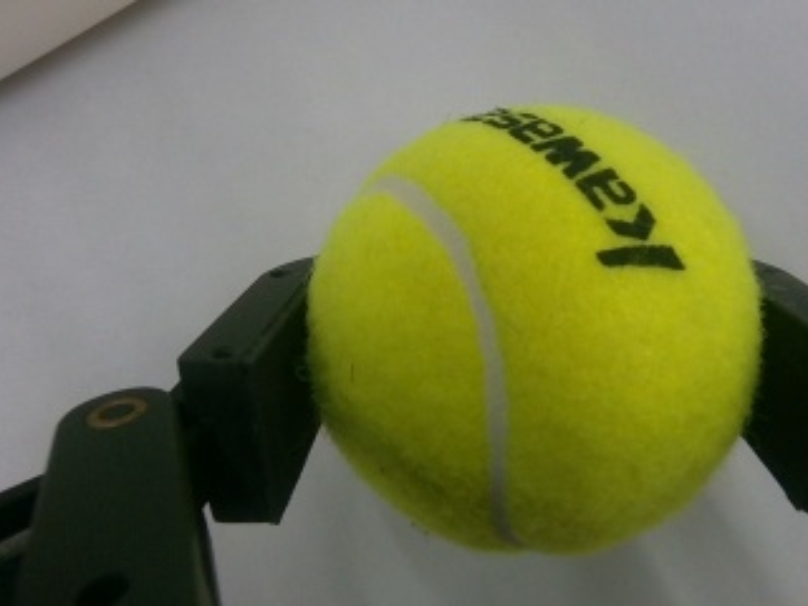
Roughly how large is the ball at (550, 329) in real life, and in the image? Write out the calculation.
Real size ≈ 6.5 cm
Edge pixels: (309, 329), (758, 329)
Size in the image = 758 - 309 = 449 px
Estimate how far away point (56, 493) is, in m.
0.06
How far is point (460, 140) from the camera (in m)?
0.08
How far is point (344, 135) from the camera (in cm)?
13.9
